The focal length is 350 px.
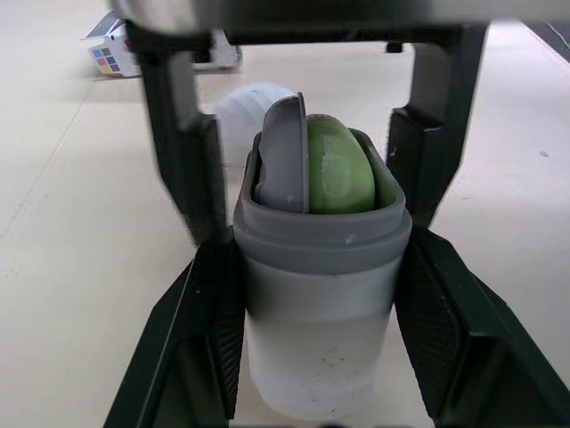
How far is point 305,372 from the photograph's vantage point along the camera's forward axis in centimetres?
8.7

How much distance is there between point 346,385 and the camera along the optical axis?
9.2 centimetres

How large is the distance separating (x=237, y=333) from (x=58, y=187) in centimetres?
19.8

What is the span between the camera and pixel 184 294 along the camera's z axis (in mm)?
67

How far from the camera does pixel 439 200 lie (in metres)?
0.086

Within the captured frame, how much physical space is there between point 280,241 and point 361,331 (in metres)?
0.031

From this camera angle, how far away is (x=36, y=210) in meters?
0.206

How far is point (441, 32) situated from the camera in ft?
0.236

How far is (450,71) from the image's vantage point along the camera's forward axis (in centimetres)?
7.3

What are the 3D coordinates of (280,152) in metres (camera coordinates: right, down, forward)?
(-0.001, -0.013, 0.076)

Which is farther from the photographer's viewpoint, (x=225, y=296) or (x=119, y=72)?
(x=119, y=72)

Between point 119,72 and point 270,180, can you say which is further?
point 119,72

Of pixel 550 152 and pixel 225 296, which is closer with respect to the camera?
pixel 225 296

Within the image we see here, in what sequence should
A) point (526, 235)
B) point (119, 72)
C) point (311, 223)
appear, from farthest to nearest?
1. point (119, 72)
2. point (526, 235)
3. point (311, 223)

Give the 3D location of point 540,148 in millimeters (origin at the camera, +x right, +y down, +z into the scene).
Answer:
(157, -40, 213)

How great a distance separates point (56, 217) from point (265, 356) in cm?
17.4

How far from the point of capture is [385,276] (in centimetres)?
7.5

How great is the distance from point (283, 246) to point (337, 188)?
0.055 ft

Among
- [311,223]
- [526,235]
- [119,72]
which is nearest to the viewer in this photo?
[311,223]

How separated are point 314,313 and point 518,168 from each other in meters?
0.189

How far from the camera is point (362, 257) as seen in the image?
69 mm

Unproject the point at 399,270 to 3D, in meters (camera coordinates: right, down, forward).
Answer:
(0.026, 0.013, 0.080)

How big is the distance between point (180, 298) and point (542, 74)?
0.321 m
